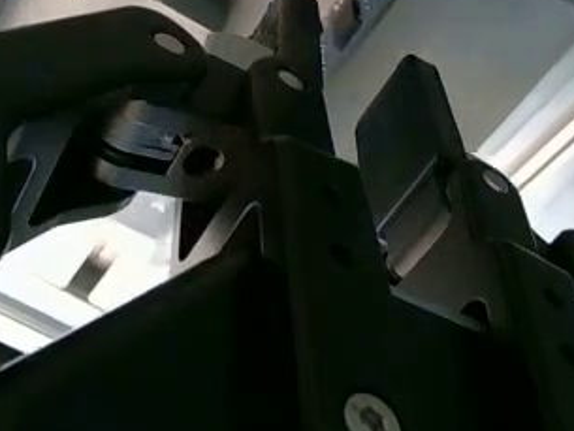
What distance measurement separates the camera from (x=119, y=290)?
0.241 meters

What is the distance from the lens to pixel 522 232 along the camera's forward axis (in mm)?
118

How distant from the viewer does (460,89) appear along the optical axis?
18.1 cm

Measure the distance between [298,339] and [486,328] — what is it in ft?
0.103

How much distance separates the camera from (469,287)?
10.4 cm

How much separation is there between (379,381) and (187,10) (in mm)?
112

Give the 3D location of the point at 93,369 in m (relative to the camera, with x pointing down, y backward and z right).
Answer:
(0.014, -0.069, -0.017)

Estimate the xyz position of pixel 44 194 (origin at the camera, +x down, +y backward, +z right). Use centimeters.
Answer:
(-0.3, -9.9, -3.2)

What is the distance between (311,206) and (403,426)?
30mm

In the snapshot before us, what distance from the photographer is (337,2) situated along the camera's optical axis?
0.541 ft

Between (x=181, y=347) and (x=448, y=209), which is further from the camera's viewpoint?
(x=448, y=209)

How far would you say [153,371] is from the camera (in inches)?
2.84

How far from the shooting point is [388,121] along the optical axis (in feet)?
0.471

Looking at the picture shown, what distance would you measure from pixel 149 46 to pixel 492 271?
0.060 meters

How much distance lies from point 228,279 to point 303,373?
0.059ft

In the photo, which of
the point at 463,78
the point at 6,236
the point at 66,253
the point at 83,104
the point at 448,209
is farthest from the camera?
the point at 66,253

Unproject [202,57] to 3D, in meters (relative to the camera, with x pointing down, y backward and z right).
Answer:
(-0.025, -0.117, -0.013)

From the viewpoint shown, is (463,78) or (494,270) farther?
(463,78)

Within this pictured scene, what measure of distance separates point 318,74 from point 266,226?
0.044 meters

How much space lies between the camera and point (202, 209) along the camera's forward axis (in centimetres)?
11.5

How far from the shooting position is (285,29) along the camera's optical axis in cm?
13.7

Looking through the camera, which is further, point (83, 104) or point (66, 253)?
point (66, 253)

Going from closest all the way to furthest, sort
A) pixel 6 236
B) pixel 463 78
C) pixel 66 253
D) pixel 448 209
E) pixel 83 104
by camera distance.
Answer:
1. pixel 6 236
2. pixel 83 104
3. pixel 448 209
4. pixel 463 78
5. pixel 66 253
